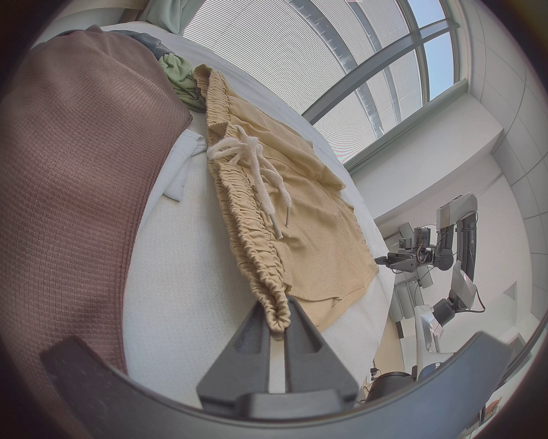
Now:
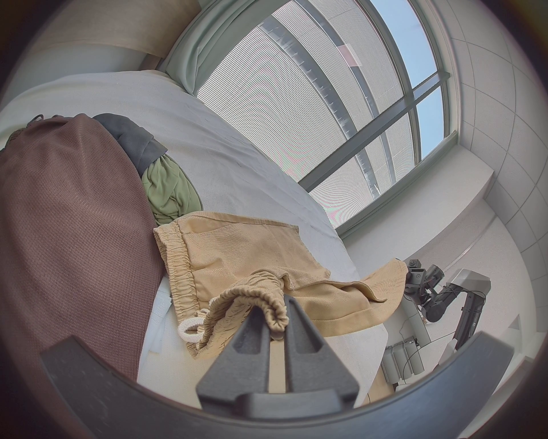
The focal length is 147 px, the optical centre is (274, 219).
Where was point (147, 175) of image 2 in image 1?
[163, 59]
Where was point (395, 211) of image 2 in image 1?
[402, 149]
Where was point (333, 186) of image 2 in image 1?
[338, 119]
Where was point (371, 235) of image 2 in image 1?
[377, 172]
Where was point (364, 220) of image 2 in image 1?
[370, 157]
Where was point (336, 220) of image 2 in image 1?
[341, 156]
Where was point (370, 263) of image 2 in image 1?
[376, 200]
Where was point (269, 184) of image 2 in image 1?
[274, 104]
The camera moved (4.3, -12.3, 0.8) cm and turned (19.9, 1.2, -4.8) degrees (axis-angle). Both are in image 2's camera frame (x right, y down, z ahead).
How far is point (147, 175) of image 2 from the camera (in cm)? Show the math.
Same point in image 1: (163, 59)
Lens distortion: too large to triangulate
Depth: about 16.8 cm
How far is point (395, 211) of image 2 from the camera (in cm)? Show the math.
Same point in image 1: (402, 149)
Lens distortion: too large to triangulate
Depth: about 168.5 cm
